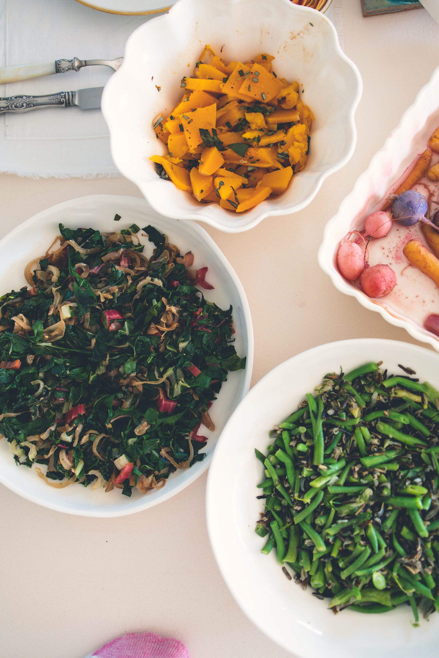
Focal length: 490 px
Guess the length of the caramelized onion slice @ x=52, y=482. Report lengths in centimetres. Return JSON.
Answer:
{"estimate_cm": 3.8}
What is the depth value of the green bean @ x=318, y=434 in centimetres? Return JSON.
Answer:
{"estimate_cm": 42.0}
will need to grip the caramelized onion slice @ x=52, y=482, how wide is it
Report lengths in centimetres. Return JSON.
Answer:
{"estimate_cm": 0.5}
Not the length, the width: how wide is the green bean @ x=318, y=434 in centimetres? Return JSON.
Answer:
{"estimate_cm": 0.7}
